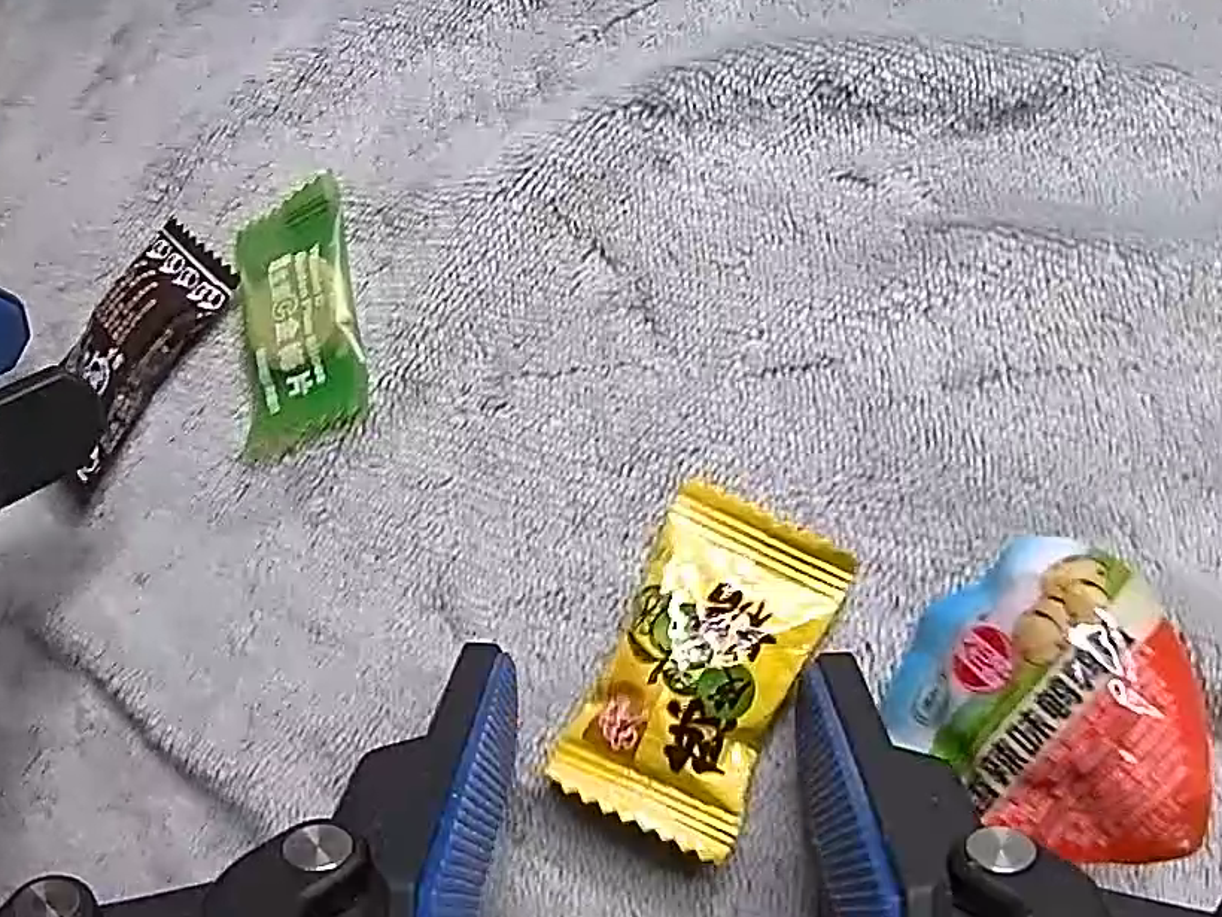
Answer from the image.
Give me a length estimate for the yellow packet. (Unit: cm) Reply in plain English.
=> It's 4.8 centimetres long.
Before the grasp: does the yellow packet fit within a 1 centimetre grip aperture?
=> No.
